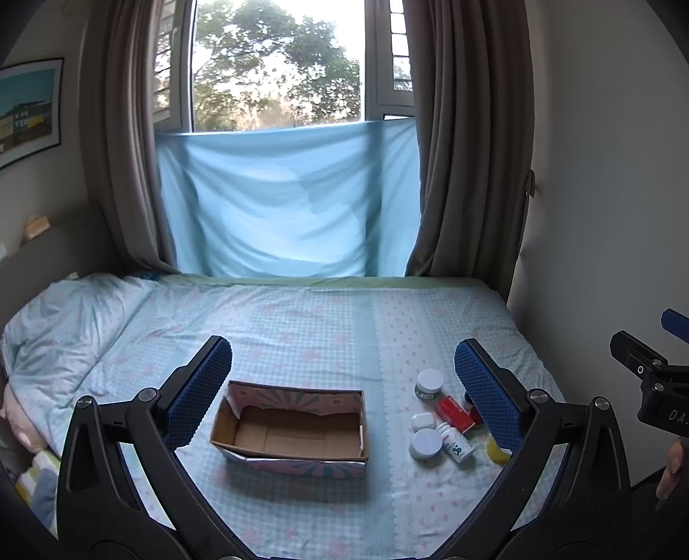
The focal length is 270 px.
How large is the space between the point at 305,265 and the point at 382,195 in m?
0.52

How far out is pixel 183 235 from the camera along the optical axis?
127.1 centimetres

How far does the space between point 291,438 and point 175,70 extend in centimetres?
156.6

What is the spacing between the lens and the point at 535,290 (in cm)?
87.4

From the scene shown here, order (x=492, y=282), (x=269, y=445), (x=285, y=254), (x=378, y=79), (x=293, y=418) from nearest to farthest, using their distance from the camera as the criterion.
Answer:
(x=269, y=445), (x=293, y=418), (x=378, y=79), (x=492, y=282), (x=285, y=254)

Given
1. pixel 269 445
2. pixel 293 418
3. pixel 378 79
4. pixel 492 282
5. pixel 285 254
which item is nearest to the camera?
pixel 269 445

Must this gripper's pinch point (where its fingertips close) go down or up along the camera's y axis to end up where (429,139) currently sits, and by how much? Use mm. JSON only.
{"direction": "up", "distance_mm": 494}

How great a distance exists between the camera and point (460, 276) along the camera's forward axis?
111.7 centimetres

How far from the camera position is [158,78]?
85.7 centimetres

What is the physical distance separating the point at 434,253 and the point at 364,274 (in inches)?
16.55

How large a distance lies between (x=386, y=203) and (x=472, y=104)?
23.27 inches

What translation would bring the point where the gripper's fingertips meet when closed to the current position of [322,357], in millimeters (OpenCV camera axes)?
(-64, 236, 598)

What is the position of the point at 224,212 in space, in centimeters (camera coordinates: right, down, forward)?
(-59.3, -25.4, 120.3)

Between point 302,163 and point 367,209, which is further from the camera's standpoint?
point 367,209

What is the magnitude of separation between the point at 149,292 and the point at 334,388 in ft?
3.05

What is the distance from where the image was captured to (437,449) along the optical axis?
43.5 cm

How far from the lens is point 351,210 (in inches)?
46.92

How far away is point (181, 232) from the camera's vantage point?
1262 mm

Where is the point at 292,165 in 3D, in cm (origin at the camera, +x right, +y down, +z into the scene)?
(-22.9, -42.8, 109.2)

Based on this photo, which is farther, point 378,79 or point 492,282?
point 492,282

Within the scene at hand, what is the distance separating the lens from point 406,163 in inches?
42.41

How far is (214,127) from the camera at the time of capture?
3.407 feet

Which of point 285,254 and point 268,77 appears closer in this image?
point 268,77

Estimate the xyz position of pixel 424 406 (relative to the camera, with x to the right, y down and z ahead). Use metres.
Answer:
(0.200, 0.359, 0.575)

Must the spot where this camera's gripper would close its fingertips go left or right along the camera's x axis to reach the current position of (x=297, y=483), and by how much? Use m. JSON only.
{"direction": "left", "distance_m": 0.097}

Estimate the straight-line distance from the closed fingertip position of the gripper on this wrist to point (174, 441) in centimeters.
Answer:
9.4

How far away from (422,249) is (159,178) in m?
1.28
